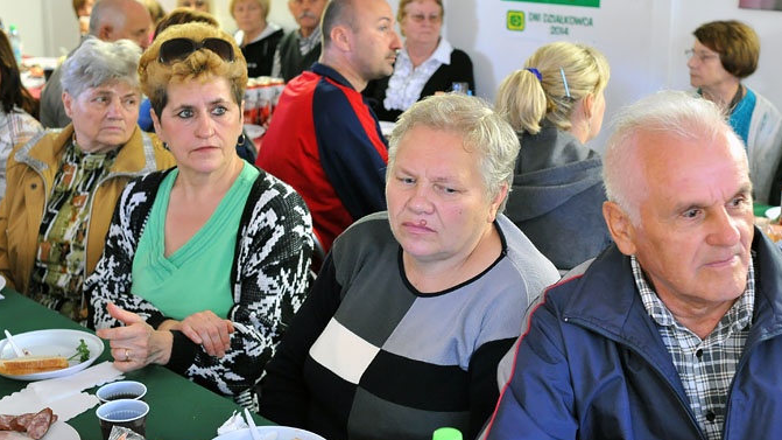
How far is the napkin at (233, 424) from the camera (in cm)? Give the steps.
Edge pixels: (216, 431), (246, 422)
Physical size ≈ 6.2 cm
Apparent size = √((246 − 216)² + (431 − 422)²) = 31 px
Focal length ≈ 930 px
Distance from the camera = focal length × physical size ÷ apparent size = 930 × 6.2 ÷ 31 = 186.0 cm
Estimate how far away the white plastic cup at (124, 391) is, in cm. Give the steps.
Edge pixels: (95, 393), (147, 388)
Physical size ≈ 10.6 cm
Apparent size = √((147 − 95)² + (393 − 388)²) = 52 px
Distance from the camera = focal length × physical size ÷ apparent size = 930 × 10.6 ÷ 52 = 189.6 cm
